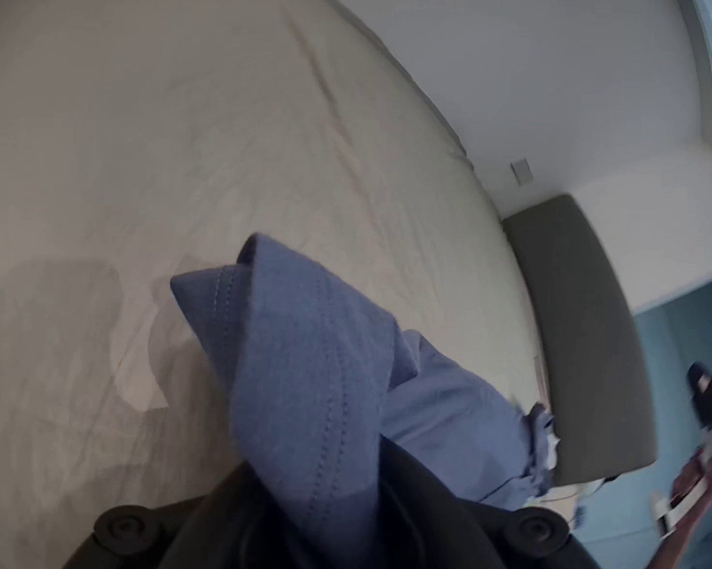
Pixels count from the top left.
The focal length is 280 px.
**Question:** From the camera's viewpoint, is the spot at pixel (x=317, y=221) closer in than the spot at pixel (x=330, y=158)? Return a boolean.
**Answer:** true

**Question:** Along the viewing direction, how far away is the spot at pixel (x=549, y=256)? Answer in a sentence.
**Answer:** The range from the camera to the spot at pixel (x=549, y=256) is 124.4 centimeters.

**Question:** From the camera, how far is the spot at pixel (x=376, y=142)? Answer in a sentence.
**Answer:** The spot at pixel (x=376, y=142) sits 27.6 centimeters from the camera.

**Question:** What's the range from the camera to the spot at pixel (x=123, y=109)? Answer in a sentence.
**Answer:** The distance from the camera to the spot at pixel (x=123, y=109) is 7.6 centimeters.

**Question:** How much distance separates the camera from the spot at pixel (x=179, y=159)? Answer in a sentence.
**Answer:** From where the picture was taken, the spot at pixel (x=179, y=159) is about 9.7 centimeters away.

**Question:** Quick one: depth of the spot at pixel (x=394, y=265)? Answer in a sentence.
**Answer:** The spot at pixel (x=394, y=265) is at a depth of 21.2 centimeters.

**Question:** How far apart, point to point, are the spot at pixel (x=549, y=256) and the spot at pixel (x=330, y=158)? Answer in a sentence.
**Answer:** The real-world distance between the spot at pixel (x=549, y=256) and the spot at pixel (x=330, y=158) is approximately 149.1 centimeters.

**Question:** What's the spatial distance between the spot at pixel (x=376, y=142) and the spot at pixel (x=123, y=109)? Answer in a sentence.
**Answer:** The distance of the spot at pixel (x=376, y=142) from the spot at pixel (x=123, y=109) is about 24.8 centimeters.

